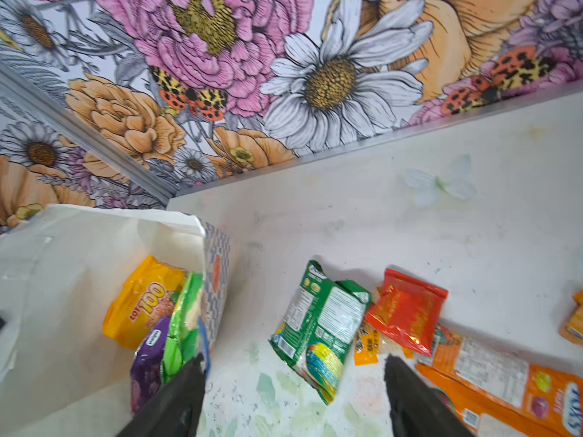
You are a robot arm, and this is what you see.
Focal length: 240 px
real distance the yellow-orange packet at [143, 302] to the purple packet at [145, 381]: 13.6 cm
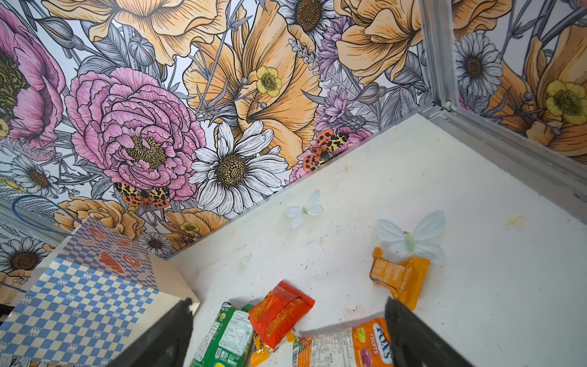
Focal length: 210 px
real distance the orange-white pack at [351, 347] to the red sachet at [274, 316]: 12.4 cm
